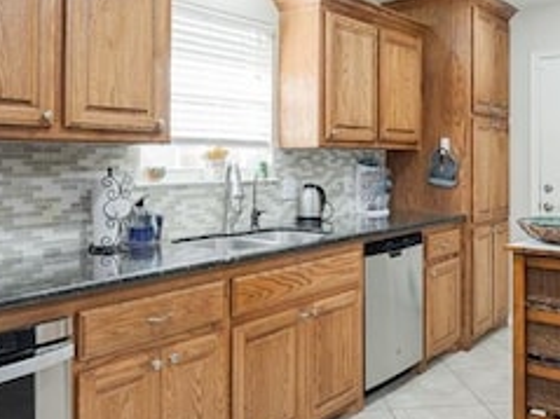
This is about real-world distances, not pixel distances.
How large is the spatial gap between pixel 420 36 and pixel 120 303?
119 inches

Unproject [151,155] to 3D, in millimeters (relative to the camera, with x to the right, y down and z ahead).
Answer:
(-615, -275, 2976)

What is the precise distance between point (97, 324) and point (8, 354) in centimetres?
28

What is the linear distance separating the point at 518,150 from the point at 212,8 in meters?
2.92

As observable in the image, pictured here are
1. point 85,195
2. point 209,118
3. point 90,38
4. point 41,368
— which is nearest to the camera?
point 41,368

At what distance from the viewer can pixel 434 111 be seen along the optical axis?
13.8 ft

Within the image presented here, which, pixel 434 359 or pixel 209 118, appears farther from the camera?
pixel 434 359

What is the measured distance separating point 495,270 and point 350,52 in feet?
6.88

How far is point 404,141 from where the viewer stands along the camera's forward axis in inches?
160

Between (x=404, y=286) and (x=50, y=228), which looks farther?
(x=404, y=286)

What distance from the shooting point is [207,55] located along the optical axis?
3.23 m

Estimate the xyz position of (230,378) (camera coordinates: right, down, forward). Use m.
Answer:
(-0.18, 0.65, 2.45)

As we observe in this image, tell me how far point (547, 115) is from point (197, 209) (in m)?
3.06

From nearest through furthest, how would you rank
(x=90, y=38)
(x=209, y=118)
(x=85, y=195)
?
(x=90, y=38)
(x=85, y=195)
(x=209, y=118)

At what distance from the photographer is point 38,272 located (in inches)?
83.4

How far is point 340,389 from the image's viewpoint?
3051 mm

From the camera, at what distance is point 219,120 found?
3.31 m

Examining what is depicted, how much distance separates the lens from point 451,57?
4.10 m

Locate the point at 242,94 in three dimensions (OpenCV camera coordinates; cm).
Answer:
(-20, -67, 343)

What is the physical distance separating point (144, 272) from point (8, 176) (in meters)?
0.75

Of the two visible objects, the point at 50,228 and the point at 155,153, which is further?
the point at 155,153

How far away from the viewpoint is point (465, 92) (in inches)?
159

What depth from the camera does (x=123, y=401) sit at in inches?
81.2
